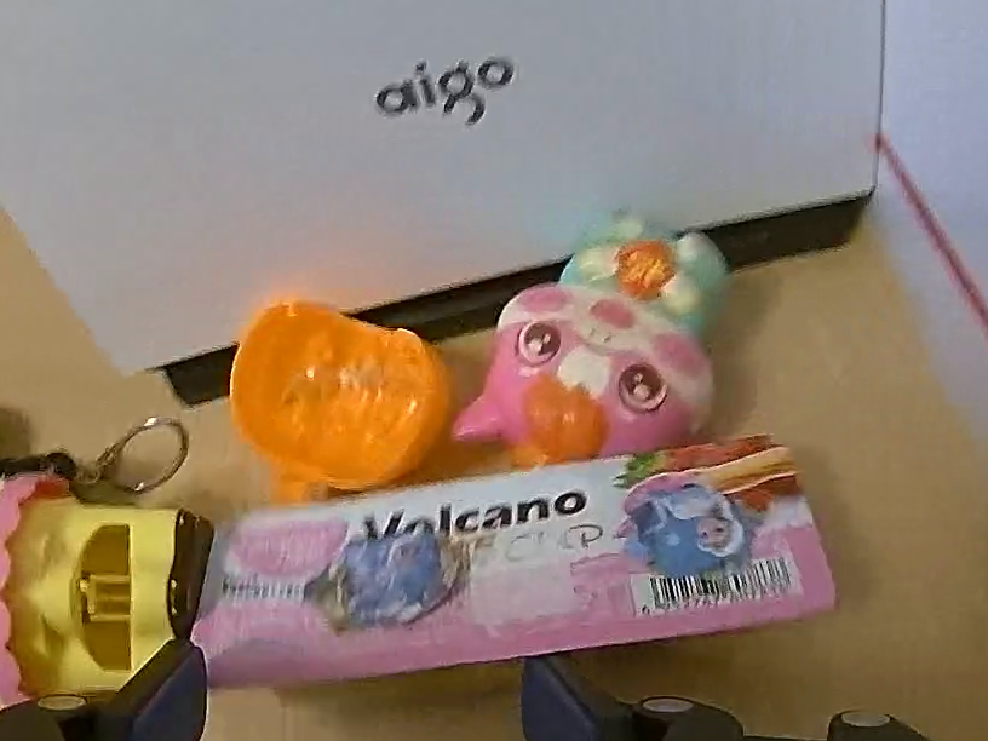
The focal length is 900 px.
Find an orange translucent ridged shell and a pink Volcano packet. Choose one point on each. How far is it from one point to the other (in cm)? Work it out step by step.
Orange translucent ridged shell: pixel (337, 394), depth ≈ 19.7 cm
Pink Volcano packet: pixel (512, 569), depth ≈ 15.5 cm
Gap across the image ≈ 4.6 cm
Depth gap = 19.7 - 15.5 = 4.2 cm
Total distance = sqrt(gap across the image^2 + depth gap^2) = sqrt(4.6^2 + 4.2^2) = 6.2 cm
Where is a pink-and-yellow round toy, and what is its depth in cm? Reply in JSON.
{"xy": [76, 581], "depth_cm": 17.8}
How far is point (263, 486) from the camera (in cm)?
21.2
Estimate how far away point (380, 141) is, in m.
0.198
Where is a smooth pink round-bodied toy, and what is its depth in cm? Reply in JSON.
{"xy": [597, 375], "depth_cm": 17.4}
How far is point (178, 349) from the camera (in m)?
0.246
